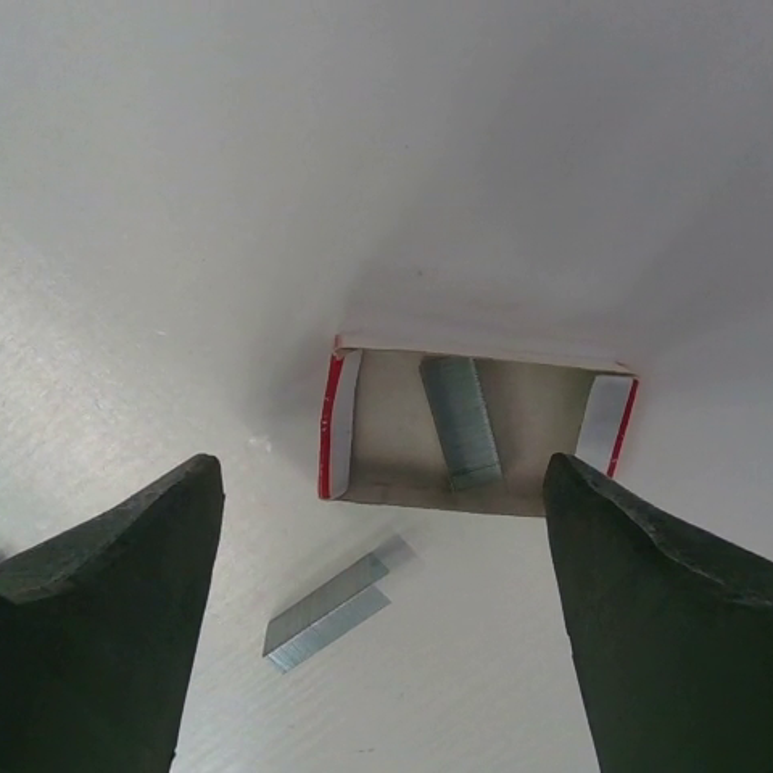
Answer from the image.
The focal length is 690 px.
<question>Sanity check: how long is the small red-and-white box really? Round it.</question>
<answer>7 cm</answer>
